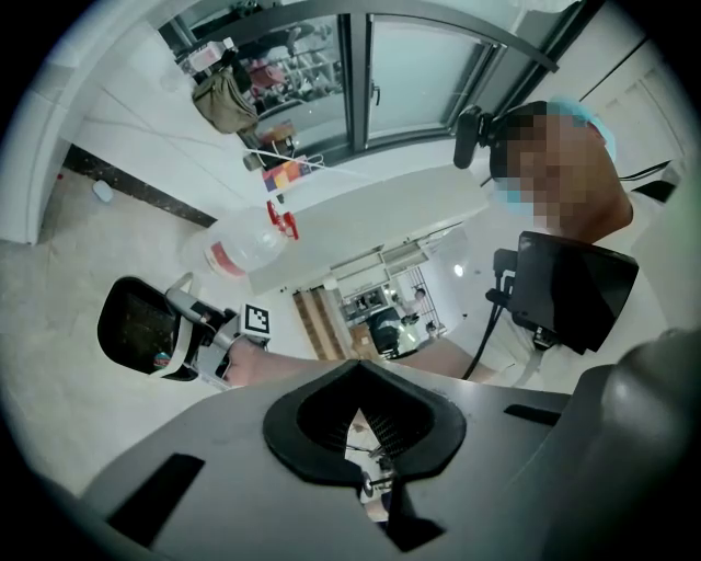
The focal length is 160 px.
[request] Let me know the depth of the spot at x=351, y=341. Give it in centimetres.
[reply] 221.2 cm
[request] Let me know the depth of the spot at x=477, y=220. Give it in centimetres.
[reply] 223.5 cm
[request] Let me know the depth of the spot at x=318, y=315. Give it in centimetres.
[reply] 177.8 cm
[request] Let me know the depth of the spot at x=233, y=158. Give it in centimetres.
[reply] 53.0 cm
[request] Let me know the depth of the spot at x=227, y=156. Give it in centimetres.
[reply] 48.1 cm
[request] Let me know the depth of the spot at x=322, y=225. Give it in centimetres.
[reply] 102.3 cm
